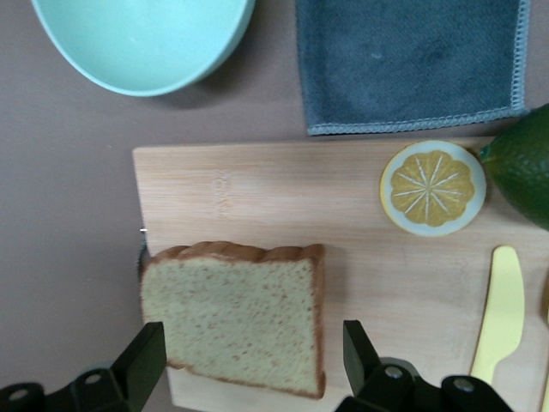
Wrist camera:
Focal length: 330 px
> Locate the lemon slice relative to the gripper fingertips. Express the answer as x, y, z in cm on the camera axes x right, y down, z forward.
(10.4, -7.6, 3.2)
